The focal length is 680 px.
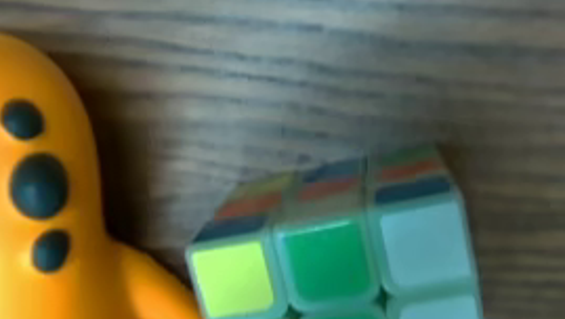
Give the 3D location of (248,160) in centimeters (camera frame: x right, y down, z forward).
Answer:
(-0.9, 0.1, 18.8)

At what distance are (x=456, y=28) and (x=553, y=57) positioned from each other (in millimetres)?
25

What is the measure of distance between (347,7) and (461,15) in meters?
0.028

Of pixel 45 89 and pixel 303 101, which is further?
pixel 303 101

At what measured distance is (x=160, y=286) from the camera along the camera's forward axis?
18.1cm

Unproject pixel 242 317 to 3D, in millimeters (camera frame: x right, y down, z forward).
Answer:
(-8, 32, 137)

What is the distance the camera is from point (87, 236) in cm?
15.6

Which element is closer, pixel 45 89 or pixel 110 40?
pixel 45 89

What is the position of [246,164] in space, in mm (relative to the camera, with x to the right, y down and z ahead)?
(-10, 2, 189)

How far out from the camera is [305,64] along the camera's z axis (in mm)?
182

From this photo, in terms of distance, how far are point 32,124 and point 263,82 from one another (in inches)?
2.57

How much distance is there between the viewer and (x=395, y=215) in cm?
12.9

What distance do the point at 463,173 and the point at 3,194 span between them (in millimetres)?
113

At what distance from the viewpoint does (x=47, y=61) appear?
0.525ft

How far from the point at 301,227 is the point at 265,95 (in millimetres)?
61

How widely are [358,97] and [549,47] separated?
0.160ft

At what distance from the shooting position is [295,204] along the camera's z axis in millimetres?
151

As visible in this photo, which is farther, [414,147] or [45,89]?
[414,147]

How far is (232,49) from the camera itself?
0.183 meters

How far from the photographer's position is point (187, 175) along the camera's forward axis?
0.628 feet

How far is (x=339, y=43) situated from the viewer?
17.9 centimetres
